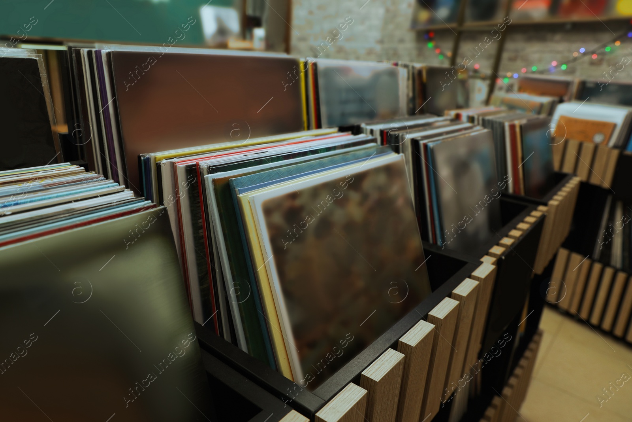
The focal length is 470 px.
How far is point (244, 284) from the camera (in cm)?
66.4
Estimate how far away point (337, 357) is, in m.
0.73
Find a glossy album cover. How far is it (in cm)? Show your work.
Location: (341, 260)
Opposite edges: (314, 387), (362, 161)
Apparent size = sqrt((362 - 314)**2 + (387 - 161)**2) = 231 px
Actual size ~ 36.5 cm
Distance from the camera = focal length * actual size / apparent size = 470 * 36.5 / 231 = 74.3 cm
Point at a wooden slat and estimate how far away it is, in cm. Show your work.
Location: (461, 333)
Opposite edges: (447, 398), (469, 278)
Apparent size = sqrt((469 - 447)**2 + (398 - 278)**2) = 122 px
Actual size ~ 20.5 cm
Distance from the camera = focal length * actual size / apparent size = 470 * 20.5 / 122 = 79.0 cm
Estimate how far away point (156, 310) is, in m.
0.57
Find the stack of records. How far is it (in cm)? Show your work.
Location: (287, 240)
Opposite edges: (141, 162), (422, 298)
Apparent size = sqrt((422 - 141)**2 + (298 - 162)**2) = 312 px
Actual size ~ 46.9 cm
Distance from the camera = focal length * actual size / apparent size = 470 * 46.9 / 312 = 70.7 cm
